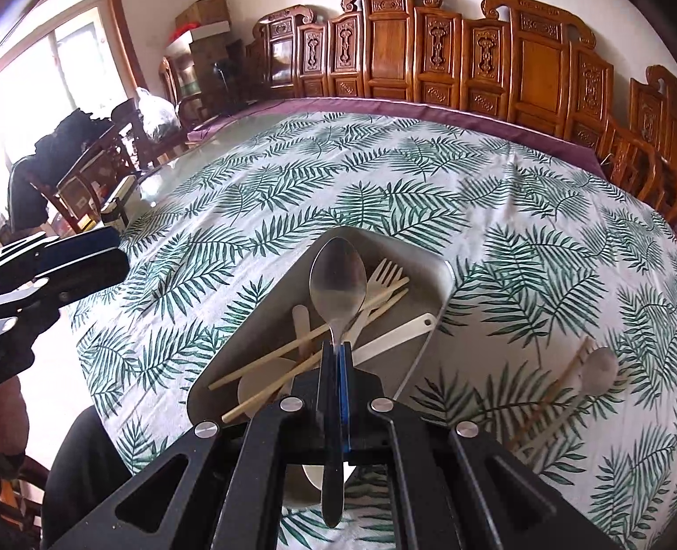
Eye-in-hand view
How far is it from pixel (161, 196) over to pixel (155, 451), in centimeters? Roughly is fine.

54 cm

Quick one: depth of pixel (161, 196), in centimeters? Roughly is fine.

51 cm

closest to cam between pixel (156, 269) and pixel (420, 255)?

Pixel (420, 255)

